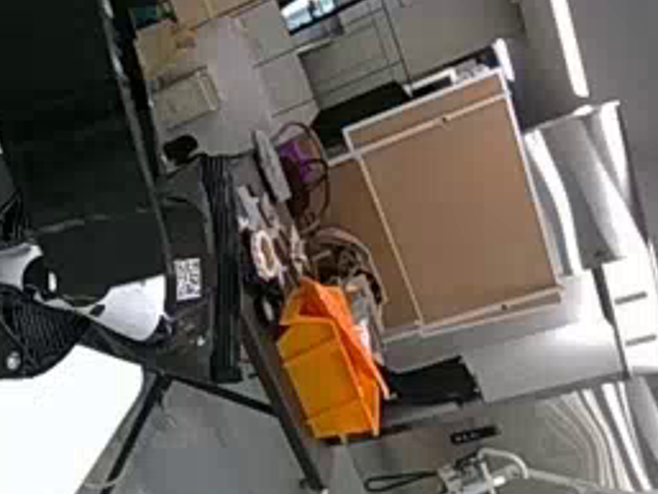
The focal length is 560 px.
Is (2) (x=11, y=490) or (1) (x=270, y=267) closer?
(2) (x=11, y=490)

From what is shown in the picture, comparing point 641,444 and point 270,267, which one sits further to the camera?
point 641,444

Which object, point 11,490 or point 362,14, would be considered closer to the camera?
point 11,490

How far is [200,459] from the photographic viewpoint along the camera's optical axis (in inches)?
84.92

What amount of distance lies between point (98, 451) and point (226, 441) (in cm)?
198.9

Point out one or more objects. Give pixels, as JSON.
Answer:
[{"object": "package", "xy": [185, 277]}]

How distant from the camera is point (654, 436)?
4517 millimetres

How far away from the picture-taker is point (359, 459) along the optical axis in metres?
4.441

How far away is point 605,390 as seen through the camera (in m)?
4.511

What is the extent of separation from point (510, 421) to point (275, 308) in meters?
3.869

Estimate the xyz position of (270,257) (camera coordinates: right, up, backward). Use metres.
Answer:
(-0.136, -0.023, -1.253)

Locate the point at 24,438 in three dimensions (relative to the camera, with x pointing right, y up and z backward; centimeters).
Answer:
(-26.9, -17.0, -45.5)

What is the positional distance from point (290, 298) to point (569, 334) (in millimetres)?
3787

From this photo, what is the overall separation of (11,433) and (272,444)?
8.443 feet

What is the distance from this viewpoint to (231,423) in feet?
8.269

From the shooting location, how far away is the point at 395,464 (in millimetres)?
4463

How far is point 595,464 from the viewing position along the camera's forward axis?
4.566 m

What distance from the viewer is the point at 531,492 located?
417.3 cm
